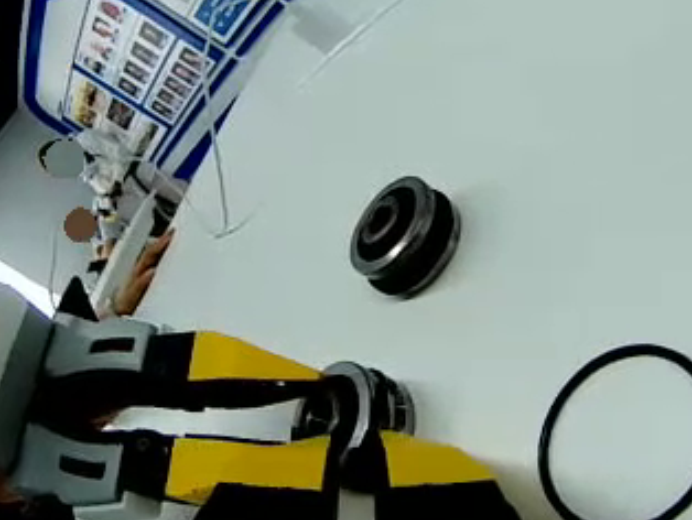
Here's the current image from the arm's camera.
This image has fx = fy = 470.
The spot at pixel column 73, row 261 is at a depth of 3857 millimetres.
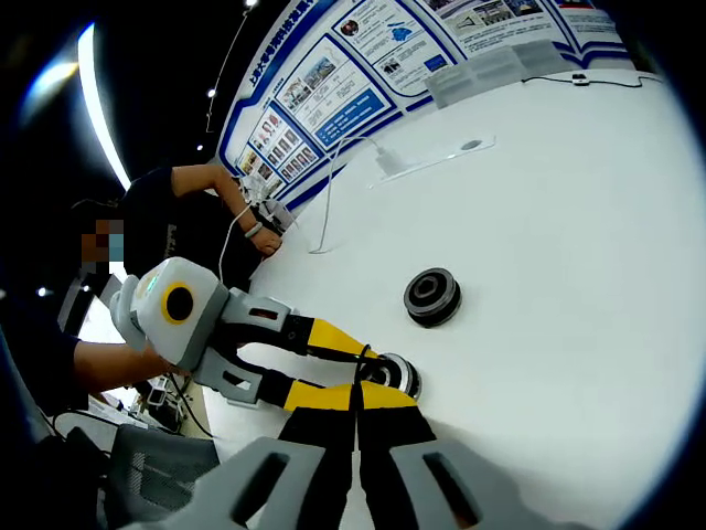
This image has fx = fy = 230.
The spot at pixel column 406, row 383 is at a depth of 123 millimetres.
